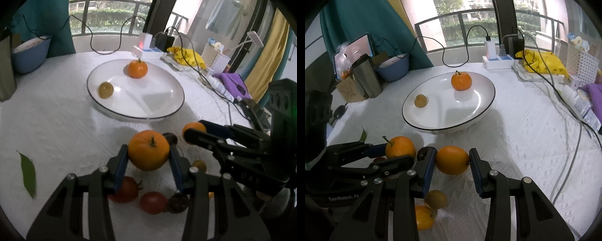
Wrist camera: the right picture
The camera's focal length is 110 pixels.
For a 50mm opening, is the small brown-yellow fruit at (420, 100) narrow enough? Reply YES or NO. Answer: YES
